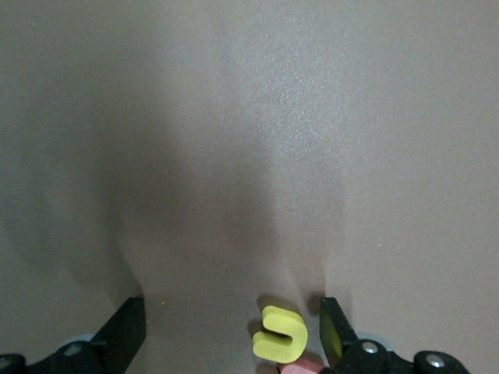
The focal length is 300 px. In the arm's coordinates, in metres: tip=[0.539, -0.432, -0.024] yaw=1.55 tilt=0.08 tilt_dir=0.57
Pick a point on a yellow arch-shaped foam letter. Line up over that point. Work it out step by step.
Yellow arch-shaped foam letter: at (283, 350)
Going straight down, the gripper lands at: (232, 304)
Offset right in the image ≈ 0.024 m
Offset up in the image ≈ -0.011 m
Image right, in the arm's axes = (cos(yaw), sin(yaw)) = (cos(1.55), sin(1.55)) = (0.021, 1.000)
Image up, in the arm's axes = (-sin(yaw), cos(yaw)) = (-1.000, 0.021)
Move = offset right × image right + offset up × image up = 0.024 × (0.021, 1.000) + (-0.011) × (-1.000, 0.021) = (0.012, 0.024) m
New position = tip + move = (0.539, -0.432) + (0.012, 0.024) = (0.551, -0.408) m
Distance to move = √(0.012² + 0.024²) = 0.027 m
Already lined up (within 0.02 m)? 0.027 ≥ 0.02, so no
